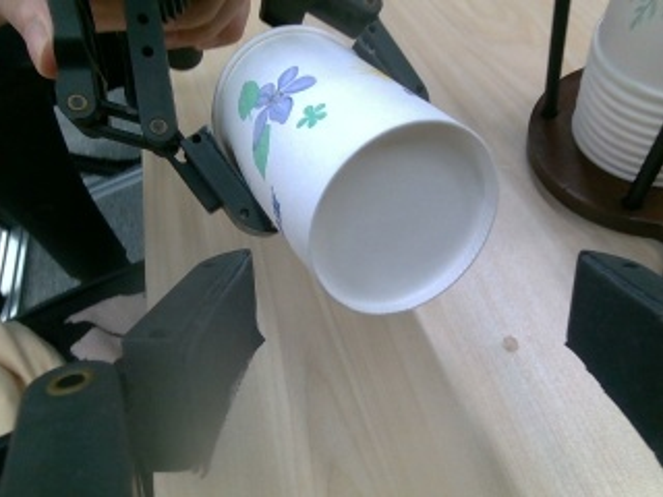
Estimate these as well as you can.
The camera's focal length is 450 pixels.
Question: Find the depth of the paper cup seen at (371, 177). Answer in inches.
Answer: 4.0 in

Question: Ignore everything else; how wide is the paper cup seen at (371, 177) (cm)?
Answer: 4.7 cm

